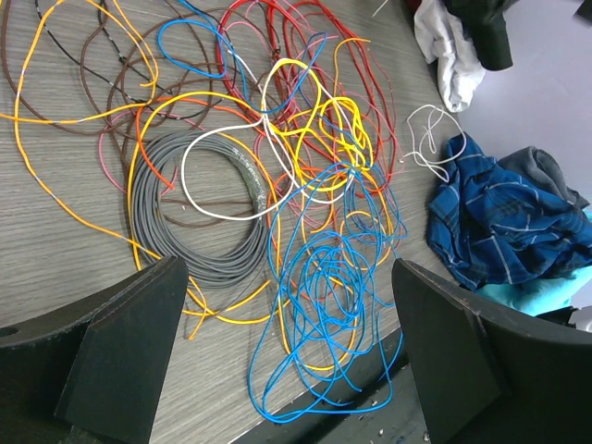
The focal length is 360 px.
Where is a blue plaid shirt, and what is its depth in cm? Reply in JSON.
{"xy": [498, 230], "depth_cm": 51.7}
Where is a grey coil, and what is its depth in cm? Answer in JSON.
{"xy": [220, 272], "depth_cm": 26.9}
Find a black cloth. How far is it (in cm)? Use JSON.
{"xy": [531, 162], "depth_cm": 55.6}
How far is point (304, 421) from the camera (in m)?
0.30
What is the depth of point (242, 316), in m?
0.28
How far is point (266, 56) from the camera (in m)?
0.36
